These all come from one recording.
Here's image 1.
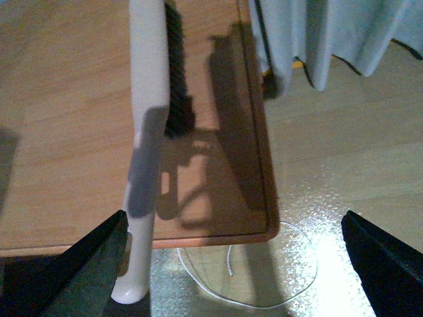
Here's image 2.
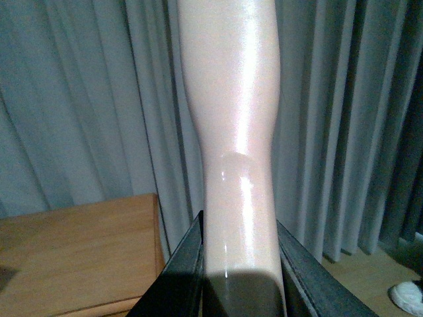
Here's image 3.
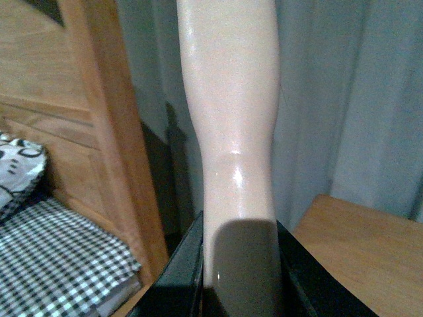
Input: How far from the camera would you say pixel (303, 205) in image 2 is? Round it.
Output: 100 centimetres
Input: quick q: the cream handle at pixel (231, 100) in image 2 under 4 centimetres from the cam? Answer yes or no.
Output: no
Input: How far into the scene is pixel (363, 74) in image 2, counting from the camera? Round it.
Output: 82 centimetres
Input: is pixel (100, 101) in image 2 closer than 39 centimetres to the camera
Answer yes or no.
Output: no
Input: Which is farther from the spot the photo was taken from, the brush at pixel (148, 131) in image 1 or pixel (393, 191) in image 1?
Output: pixel (393, 191) in image 1
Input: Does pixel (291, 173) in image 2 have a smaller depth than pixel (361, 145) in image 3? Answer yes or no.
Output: no
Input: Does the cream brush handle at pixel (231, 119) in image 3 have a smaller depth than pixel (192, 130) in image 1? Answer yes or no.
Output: yes
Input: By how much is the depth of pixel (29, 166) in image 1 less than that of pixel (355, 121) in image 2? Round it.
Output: 53 centimetres
